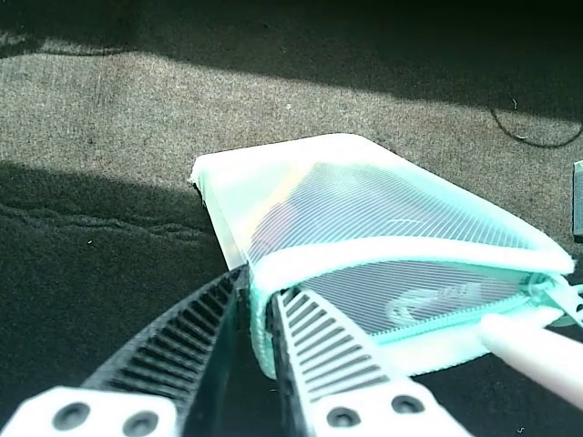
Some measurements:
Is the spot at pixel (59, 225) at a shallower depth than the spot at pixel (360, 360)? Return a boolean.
False
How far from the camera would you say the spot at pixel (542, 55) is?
28.1 centimeters.
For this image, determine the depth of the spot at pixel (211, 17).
27.5 centimeters.
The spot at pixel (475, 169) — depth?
27.4 centimeters.
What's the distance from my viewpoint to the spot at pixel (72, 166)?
26.8 centimeters.
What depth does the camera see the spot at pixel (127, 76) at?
27.0 centimeters.
